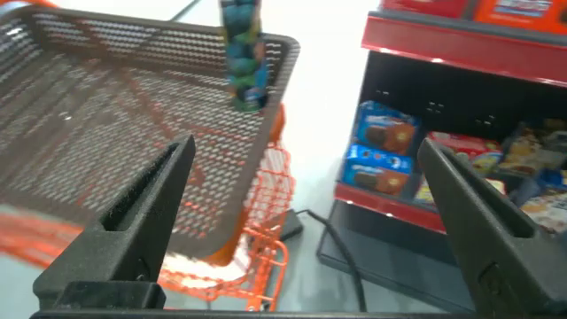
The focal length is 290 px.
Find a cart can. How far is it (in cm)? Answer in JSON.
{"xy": [244, 53], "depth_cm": 35.5}
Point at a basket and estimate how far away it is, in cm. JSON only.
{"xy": [106, 106], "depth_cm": 45.3}
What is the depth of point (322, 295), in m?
0.925
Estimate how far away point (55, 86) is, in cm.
48.0
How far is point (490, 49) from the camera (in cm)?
34.7
